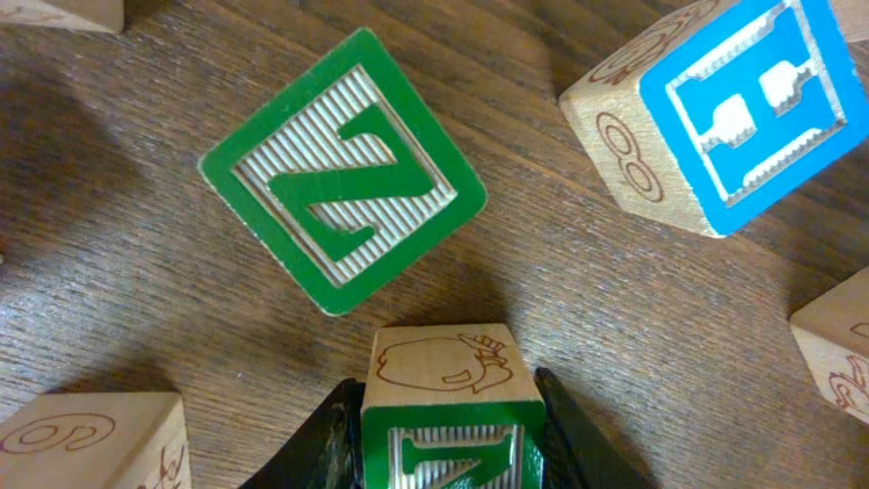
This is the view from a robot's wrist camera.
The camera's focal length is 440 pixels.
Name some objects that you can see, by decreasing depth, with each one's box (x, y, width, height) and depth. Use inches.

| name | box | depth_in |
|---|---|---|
| wooden block | [790, 268, 79, 156] | 4.0 |
| wooden block | [0, 393, 191, 96] | 3.2 |
| wooden block | [361, 325, 185, 164] | 2.9 |
| blue letter block | [640, 0, 229, 235] | 2.6 |
| wooden block | [559, 0, 310, 236] | 2.6 |

